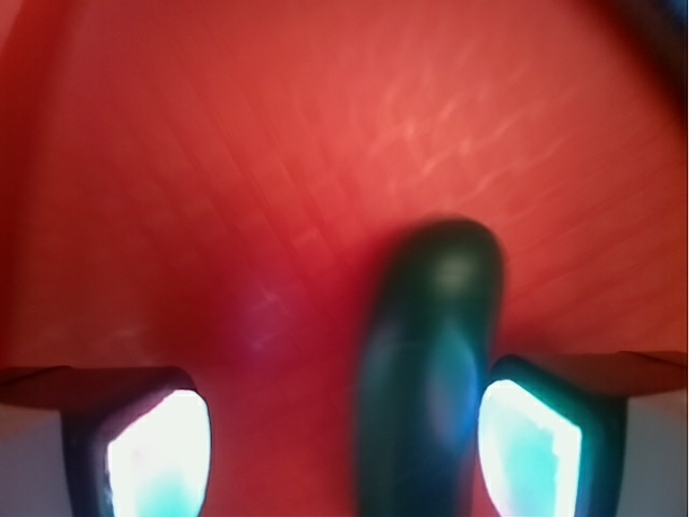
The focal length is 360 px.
From the look of it, the spot at column 242, row 301 is 8.9 cm from the camera.
Along the camera's viewing axis, the spot at column 323, row 500 is 9.8 cm out.
A straight line from the spot at column 323, row 500 to the spot at column 532, row 330 would be 7.4 cm long.
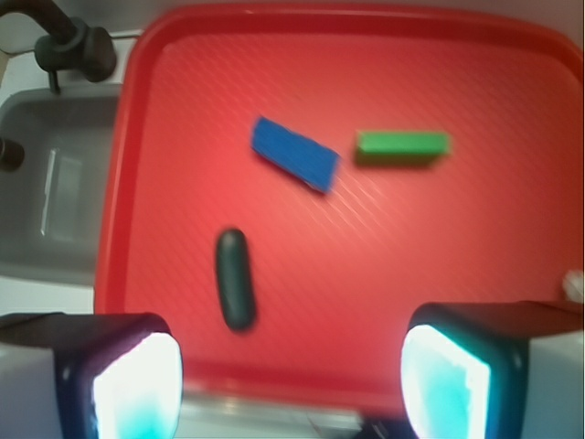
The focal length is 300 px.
From the look of it, the spot at column 186, row 85 is 25.3 cm from the camera.
Along the camera's viewing axis, the spot at column 198, row 38 is 25.6 cm out.
A straight line from the spot at column 546, row 47 to the spot at column 266, row 137 would be 24.8 cm long.
